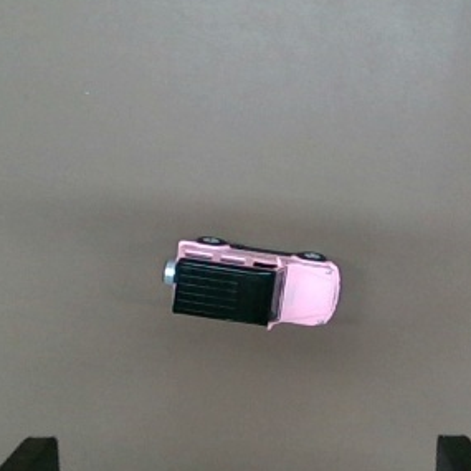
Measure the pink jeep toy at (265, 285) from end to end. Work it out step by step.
True size ≈ 13.0 cm
Endpoints: (164, 270), (337, 297)
Size in pixels = sqrt((337 - 164)^2 + (297 - 270)^2) = 175 px
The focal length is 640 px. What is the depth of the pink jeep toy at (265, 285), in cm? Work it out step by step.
Depth = focal length * true size / size in pixels = 640 * 13.0 / 175 = 47.5 cm
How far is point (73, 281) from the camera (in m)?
0.513
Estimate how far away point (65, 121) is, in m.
0.494
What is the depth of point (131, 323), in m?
0.519
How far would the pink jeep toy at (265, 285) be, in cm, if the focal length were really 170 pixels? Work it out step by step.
Depth = focal length * true size / size in pixels = 170 * 13.0 / 175 = 12.6 cm
